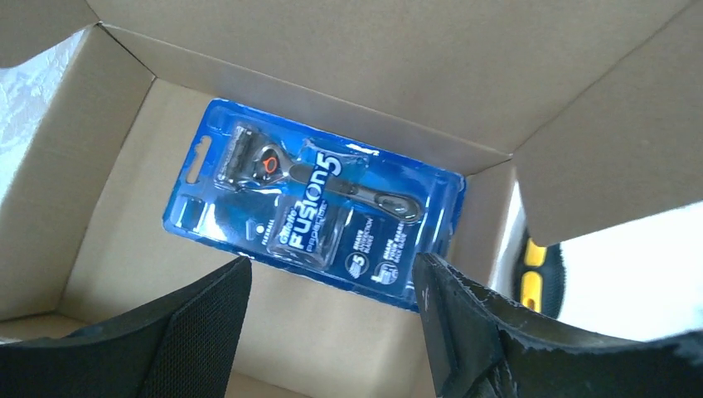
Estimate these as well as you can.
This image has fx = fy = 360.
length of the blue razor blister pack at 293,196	19.7cm
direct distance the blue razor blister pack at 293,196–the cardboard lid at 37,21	15.6cm
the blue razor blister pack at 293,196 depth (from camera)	23.4cm
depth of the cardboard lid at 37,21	17.3cm
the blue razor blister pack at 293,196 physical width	9.9cm
